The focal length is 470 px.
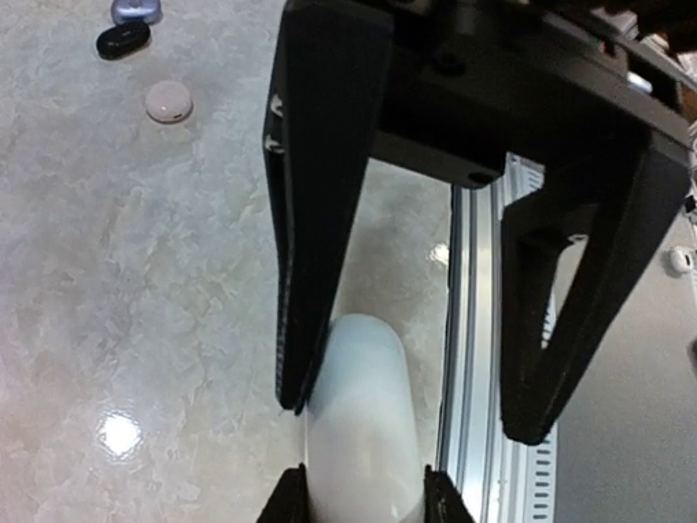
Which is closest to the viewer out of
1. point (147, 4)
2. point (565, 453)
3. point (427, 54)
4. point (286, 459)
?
point (427, 54)

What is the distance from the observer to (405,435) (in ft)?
0.294

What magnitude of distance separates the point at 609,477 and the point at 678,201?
47.2cm

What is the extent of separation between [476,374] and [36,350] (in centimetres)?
39.2

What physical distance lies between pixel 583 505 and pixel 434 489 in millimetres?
447

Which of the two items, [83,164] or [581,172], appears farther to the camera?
[83,164]

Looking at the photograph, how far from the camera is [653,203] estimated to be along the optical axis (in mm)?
89

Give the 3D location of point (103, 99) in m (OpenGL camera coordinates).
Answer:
(-0.258, 0.167, -0.425)

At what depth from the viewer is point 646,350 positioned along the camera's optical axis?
1.714 ft

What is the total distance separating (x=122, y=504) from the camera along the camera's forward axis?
289 mm

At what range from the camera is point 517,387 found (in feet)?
0.367

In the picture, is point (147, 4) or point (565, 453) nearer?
point (565, 453)

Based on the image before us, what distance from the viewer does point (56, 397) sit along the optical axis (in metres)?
0.305

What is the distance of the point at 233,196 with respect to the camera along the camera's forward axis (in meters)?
0.428

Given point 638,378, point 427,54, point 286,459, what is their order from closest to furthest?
1. point 427,54
2. point 286,459
3. point 638,378

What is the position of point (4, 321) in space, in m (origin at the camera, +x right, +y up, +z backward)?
(-0.282, -0.051, -0.311)

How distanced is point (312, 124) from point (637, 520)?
575 mm

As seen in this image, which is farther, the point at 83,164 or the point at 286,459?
the point at 83,164

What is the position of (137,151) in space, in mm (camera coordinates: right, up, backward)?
(-205, 105, -414)

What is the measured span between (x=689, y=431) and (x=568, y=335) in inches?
24.03

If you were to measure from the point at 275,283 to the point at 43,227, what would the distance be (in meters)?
0.218

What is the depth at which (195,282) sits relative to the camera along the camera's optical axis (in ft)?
1.253

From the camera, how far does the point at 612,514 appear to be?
0.407 meters
